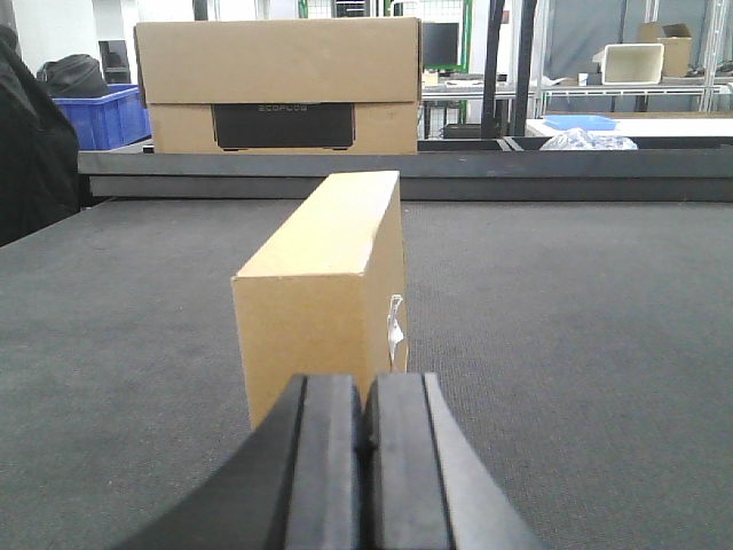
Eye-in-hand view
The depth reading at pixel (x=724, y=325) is 51 cm.
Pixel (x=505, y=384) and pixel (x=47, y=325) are 42 cm apart.
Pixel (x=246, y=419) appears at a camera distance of 39 cm.
